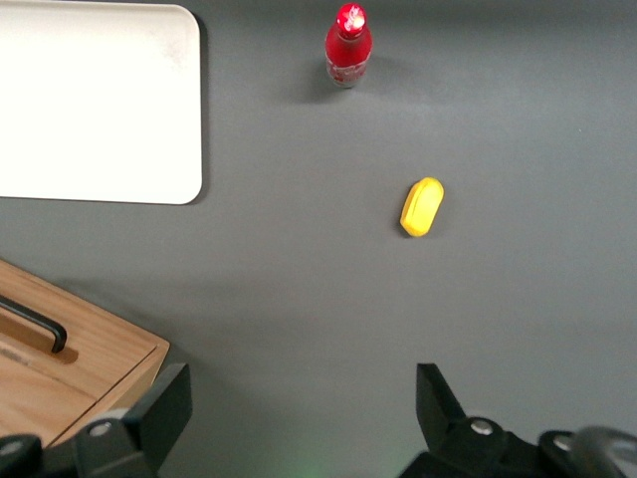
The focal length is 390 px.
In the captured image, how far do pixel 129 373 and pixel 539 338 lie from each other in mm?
598

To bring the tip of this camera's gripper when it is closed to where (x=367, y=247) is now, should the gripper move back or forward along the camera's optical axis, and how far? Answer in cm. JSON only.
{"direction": "forward", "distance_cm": 41.0}

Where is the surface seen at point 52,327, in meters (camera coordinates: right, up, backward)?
(-0.332, -0.108, -0.466)

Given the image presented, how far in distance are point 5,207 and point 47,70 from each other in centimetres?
21.1

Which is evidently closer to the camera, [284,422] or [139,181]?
[139,181]

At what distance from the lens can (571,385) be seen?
602 millimetres

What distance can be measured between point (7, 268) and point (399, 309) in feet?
1.945

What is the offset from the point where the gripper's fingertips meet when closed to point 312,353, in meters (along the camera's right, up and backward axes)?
(-0.007, -0.123, -0.442)

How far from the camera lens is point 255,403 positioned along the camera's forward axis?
2.015ft

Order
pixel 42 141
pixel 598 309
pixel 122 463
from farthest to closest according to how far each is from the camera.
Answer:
pixel 598 309 > pixel 42 141 > pixel 122 463

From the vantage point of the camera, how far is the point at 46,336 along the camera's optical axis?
491 mm

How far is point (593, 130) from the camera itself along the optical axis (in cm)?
53.2

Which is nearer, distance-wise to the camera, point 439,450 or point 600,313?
point 439,450

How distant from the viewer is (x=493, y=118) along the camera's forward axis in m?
0.530

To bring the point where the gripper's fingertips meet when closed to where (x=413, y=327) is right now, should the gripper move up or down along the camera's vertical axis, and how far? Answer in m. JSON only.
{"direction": "down", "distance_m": 0.081}

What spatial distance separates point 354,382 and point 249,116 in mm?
433

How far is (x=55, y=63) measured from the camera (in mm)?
524

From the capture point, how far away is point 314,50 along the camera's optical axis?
0.518 m

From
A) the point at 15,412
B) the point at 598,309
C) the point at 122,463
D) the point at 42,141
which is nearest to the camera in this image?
the point at 122,463

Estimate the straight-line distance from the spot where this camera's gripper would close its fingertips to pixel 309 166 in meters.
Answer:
0.421

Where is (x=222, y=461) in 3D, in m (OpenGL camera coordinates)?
(-0.168, -0.370, -0.634)

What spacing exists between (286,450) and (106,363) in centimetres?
31.8

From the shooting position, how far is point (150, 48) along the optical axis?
0.518 metres

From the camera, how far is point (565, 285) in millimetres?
572

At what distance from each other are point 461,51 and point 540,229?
10.91 inches

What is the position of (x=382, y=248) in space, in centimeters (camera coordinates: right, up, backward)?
(8.8, -1.3, -56.5)

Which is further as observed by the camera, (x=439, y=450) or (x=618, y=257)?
(x=618, y=257)
